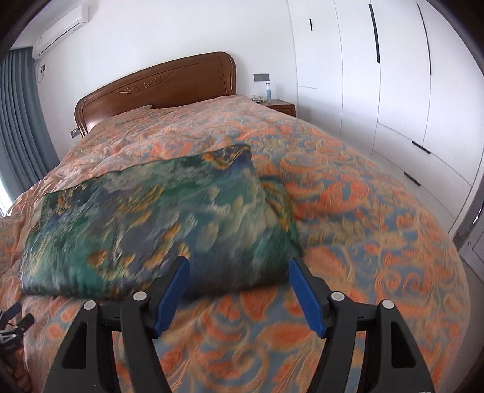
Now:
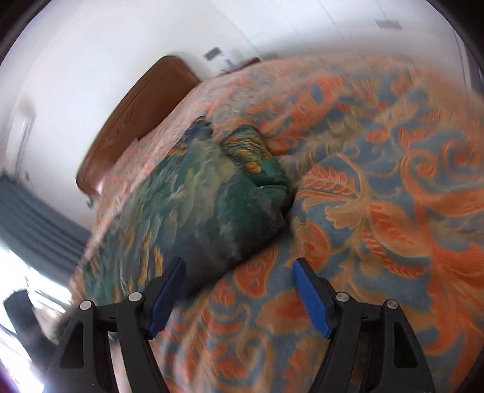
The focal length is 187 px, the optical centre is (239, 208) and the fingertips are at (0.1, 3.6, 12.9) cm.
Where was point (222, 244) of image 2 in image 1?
[249, 271]
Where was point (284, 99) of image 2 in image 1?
[319, 178]
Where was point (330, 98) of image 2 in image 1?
[354, 202]
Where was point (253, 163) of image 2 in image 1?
[284, 220]
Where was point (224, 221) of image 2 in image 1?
[259, 256]
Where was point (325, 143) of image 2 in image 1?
[335, 233]
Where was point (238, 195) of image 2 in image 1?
[276, 243]
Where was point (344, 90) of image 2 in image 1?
[366, 202]
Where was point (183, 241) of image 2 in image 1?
[217, 254]
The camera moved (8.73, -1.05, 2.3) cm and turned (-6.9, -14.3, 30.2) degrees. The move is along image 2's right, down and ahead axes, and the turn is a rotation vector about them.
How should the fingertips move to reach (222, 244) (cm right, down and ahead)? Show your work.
In image 1: (249, 271)
Lens distortion: small
Without the rotation = (249, 271) rotated by (6.9, 14.3, -30.2) degrees = (321, 225)
Shift in x = 321 - 222 = 99 px
Pixels from centre = 321 - 239 = 82 px
Depth = (focal length * move right - pixels from centre * move ahead) / shift = (187 * 8.73 - 82 * 2.3) / 99 = (1632.51 - 188.6) / 99 = 1443.91 / 99 = 14.6 cm
Right of the camera = (x - centre x) * depth / focal length = (222 - 239) * 14.6 / 187 = -1.3 cm
Down from the camera = (y - centre y) * depth / focal length = (244 - 208) * 14.6 / 187 = 2.8 cm
Offset = (right, down, depth) - fingertips = (-1.3, 2.8, 14.6) - (0.1, 3.6, 12.9) = (-1.4, -0.8, 1.7) cm
Between the fingers? no
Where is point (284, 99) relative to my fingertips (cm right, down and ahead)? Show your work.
In image 1: (319, 178)
Lens distortion: significant, but it mostly cancels in the depth
Without the rotation = (319, 178) rotated by (6.9, 14.3, -30.2) degrees = (346, 92)
Shift in x = 346 - 284 = 62 px
Pixels from centre = 346 - 239 = 107 px
Depth = (focal length * move right - pixels from centre * move ahead) / shift = (187 * 8.73 - 107 * 2.3) / 62 = (1632.51 - 246.1) / 62 = 1386.41 / 62 = 22.4 cm
Right of the camera ~ 6.4 cm
Down from the camera ~ -15.4 cm
Offset = (right, down, depth) - fingertips = (6.4, -15.4, 22.4) - (0.1, 3.6, 12.9) = (6.3, -19.0, 9.5) cm
Between the fingers? no
